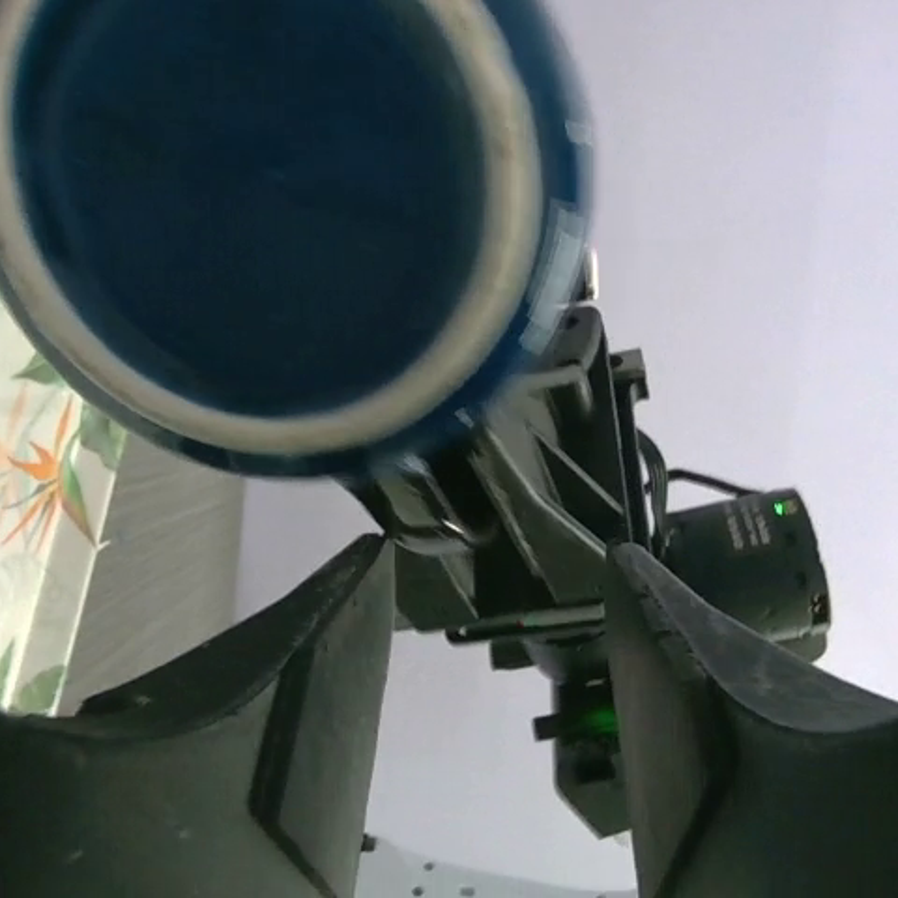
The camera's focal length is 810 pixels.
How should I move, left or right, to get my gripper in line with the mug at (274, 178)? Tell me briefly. The mug at (274, 178) lies to the gripper's left.
